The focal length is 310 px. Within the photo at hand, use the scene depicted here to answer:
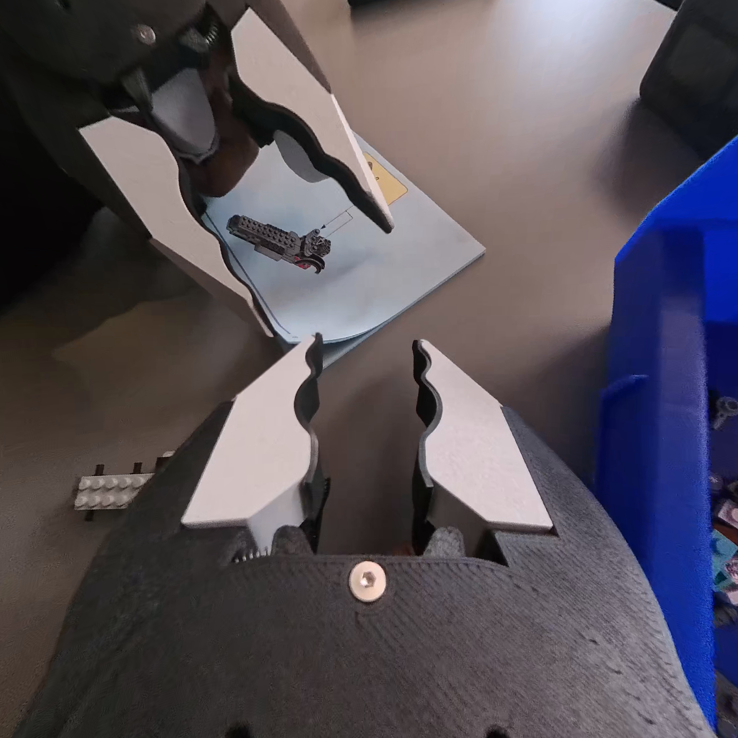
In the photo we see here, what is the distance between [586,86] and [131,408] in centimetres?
34.8

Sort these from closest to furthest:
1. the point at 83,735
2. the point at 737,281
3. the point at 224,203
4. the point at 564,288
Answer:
the point at 83,735, the point at 737,281, the point at 564,288, the point at 224,203

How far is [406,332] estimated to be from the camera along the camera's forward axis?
0.169m

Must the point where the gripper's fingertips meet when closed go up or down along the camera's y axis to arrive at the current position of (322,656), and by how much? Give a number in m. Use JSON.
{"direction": "down", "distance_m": 0.054}

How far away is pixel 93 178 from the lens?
0.119 metres

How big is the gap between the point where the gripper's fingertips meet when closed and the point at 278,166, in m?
0.167

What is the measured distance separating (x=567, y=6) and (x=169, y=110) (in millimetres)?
285

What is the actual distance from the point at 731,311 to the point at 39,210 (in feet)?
1.359

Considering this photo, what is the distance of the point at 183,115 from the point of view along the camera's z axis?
0.469 feet

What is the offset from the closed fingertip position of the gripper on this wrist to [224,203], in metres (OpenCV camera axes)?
(-0.104, -0.106, 0.073)

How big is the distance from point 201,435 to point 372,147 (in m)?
0.224

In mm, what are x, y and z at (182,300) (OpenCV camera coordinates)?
(-125, -46, 207)

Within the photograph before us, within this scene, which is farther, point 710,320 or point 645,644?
point 710,320

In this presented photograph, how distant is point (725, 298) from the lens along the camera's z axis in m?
0.127

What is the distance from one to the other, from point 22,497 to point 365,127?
0.325m

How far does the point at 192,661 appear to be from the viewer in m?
0.042

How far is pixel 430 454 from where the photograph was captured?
0.078m

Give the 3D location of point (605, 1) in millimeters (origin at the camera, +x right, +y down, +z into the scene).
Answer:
(165, -256, 216)

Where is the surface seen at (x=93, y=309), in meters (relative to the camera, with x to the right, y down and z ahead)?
(-0.195, -0.042, 0.220)

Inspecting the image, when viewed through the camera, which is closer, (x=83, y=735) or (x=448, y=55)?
(x=83, y=735)

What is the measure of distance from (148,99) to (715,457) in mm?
264

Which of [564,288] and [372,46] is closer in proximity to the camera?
[564,288]

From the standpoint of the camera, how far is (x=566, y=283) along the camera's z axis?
0.525ft

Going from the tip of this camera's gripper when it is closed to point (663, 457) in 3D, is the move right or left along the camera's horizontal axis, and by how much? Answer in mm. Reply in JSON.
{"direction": "right", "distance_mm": 83}

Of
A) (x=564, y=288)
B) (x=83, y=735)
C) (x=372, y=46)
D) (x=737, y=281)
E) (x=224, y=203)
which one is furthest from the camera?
(x=372, y=46)

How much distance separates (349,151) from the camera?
14.8cm

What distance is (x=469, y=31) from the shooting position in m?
0.234
